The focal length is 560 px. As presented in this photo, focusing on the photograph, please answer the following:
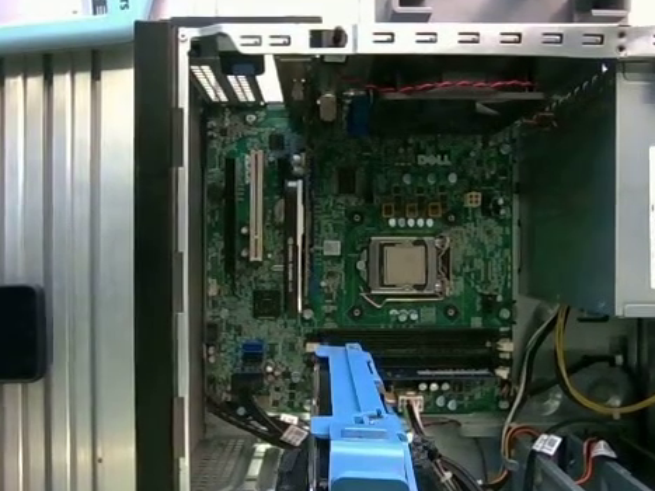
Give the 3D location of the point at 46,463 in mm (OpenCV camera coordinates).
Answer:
(-233, 181, 451)

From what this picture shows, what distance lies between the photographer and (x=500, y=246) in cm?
44.4

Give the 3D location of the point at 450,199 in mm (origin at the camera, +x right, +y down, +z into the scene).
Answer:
(98, -36, 443)

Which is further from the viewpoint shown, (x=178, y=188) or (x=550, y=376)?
(x=550, y=376)

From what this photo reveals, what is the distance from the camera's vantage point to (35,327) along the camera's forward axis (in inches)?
17.24

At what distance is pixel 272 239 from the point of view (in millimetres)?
439

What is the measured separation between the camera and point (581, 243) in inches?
13.51

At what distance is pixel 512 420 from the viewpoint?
0.43 m

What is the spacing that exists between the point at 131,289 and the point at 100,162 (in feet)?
0.35

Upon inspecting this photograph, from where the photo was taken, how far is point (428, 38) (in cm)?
28.7

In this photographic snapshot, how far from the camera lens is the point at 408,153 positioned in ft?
1.45

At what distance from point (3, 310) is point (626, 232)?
0.45 meters

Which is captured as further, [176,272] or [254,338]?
[254,338]

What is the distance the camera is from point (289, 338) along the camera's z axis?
438 millimetres

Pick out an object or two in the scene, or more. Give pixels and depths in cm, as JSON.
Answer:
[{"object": "motherboard", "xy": [399, 265], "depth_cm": 43.7}]

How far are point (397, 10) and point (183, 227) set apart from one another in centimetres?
24.6

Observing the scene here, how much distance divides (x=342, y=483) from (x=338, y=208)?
13.16 inches
